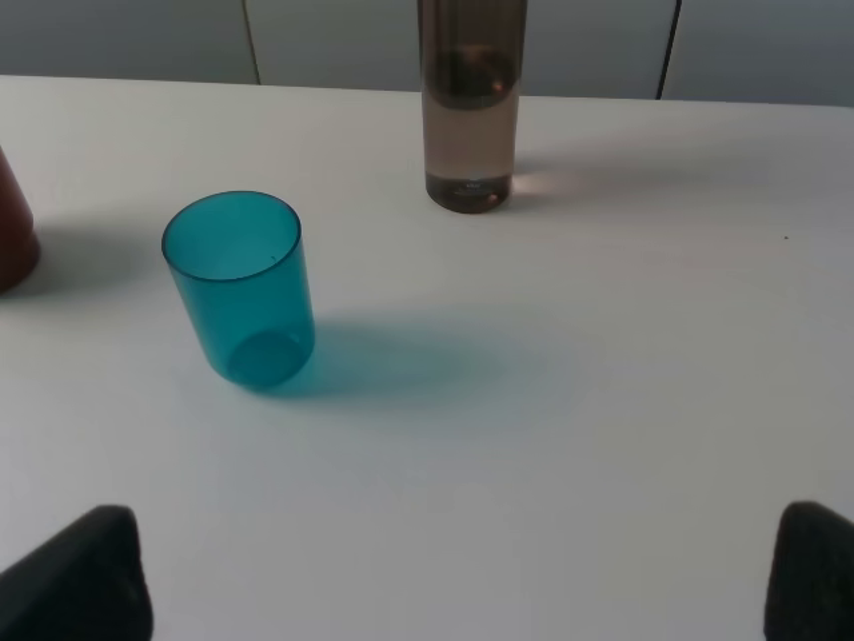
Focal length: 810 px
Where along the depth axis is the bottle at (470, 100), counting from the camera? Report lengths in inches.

20.0 in from the camera.

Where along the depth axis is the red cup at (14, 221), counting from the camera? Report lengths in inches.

19.9 in from the camera.

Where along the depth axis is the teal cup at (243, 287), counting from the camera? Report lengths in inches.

15.6 in from the camera.

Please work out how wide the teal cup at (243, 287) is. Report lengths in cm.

It measures about 6.3 cm.

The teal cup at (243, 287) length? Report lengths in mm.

My estimate is 113 mm.

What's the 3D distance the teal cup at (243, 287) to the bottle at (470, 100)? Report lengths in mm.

roughly 202 mm

